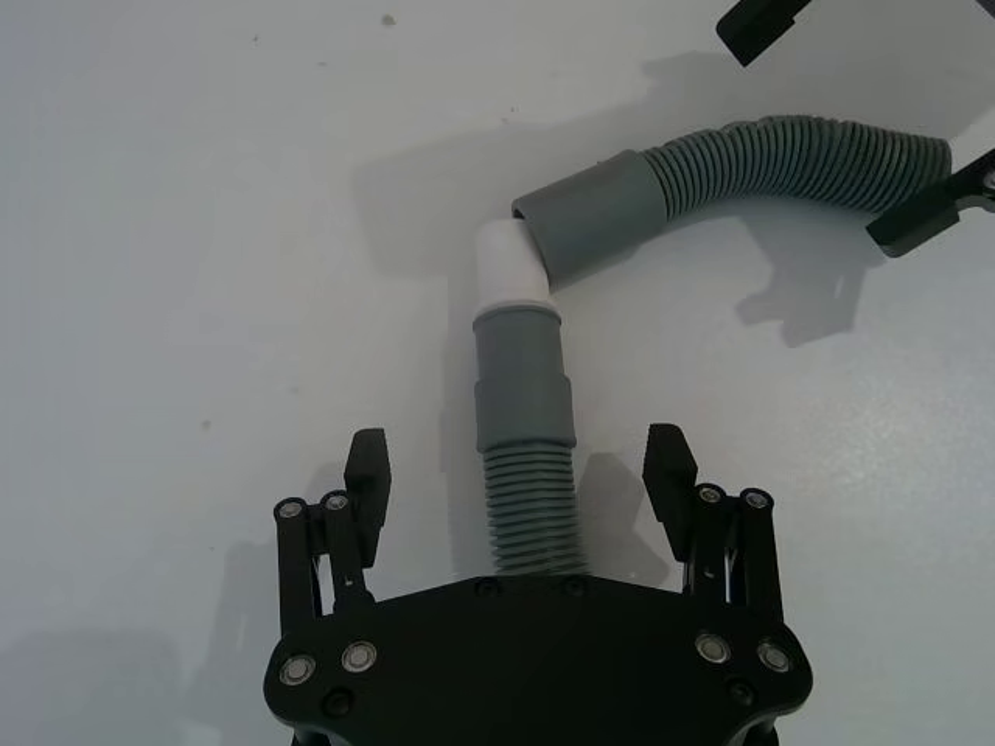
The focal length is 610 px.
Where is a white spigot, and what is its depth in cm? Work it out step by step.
Position in the image: (512, 261)
Edge pixels: (475, 270), (542, 262)
Size in pixels = √((542 − 475)² + (270 − 262)²) = 67 px
True size ≈ 1.6 cm
Depth = focal length × true size ÷ size in pixels = 610 × 1.6 ÷ 67 = 14.6 cm
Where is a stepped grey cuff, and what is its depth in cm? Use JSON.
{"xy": [521, 375], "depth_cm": 12.8}
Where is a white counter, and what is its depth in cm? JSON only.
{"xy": [188, 233], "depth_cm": 15.5}
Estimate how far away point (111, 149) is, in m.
0.162
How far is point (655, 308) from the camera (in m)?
0.161
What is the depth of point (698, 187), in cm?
15.3
